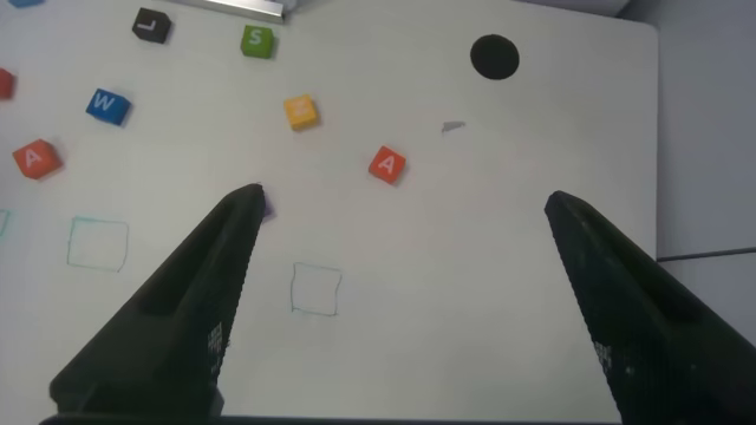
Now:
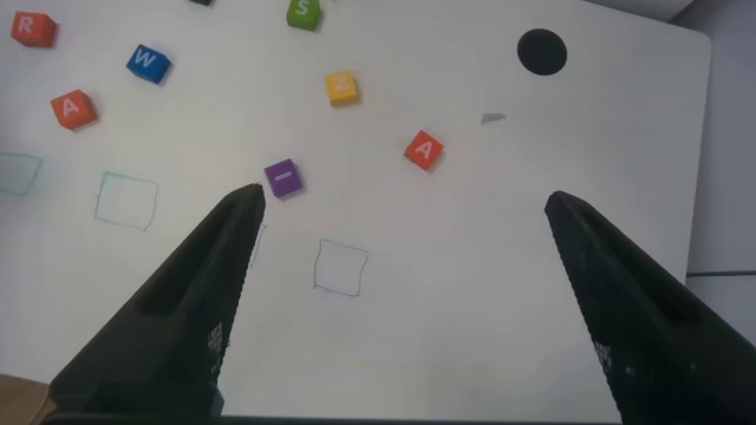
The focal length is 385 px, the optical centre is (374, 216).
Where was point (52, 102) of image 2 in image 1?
[14, 154]
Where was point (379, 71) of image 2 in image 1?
[337, 91]
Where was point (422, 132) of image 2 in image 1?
[383, 148]
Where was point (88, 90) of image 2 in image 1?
[49, 138]
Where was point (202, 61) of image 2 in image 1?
[162, 99]
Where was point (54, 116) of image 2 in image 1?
[18, 167]
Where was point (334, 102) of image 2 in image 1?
[295, 126]
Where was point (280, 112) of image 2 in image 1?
[243, 142]
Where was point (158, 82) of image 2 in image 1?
[120, 123]
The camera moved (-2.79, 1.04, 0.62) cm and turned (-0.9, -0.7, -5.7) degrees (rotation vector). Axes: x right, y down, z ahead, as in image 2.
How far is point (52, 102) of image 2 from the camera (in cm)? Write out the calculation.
Same point in image 1: (14, 154)
Lens distortion: small
Without the rotation = (14, 154) rotated by (0.9, 0.7, 5.7) degrees = (30, 114)
Parallax in x = 30 − 52 = -22 px
Pixels from centre = 30 − 374 = -344 px
Depth = (focal length × move right − pixels from centre × move ahead) / parallax = (385 × (-2.79) − (-344) × 0.62) / (-22) = (-1074.15 − (-213.28)) / (-22) = -860.87 / (-22) = 39.1 cm
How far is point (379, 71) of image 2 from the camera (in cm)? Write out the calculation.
Same point in image 1: (337, 91)
Lens distortion: small
Without the rotation = (337, 91) rotated by (0.9, 0.7, 5.7) degrees = (354, 82)
Parallax in x = 354 − 379 = -25 px
Pixels from centre = 354 − 374 = -20 px
Depth = (focal length × move right − pixels from centre × move ahead) / parallax = (385 × (-2.79) − (-20) × 0.62) / (-25) = (-1074.15 − (-12.4)) / (-25) = -1061.75 / (-25) = 42.5 cm
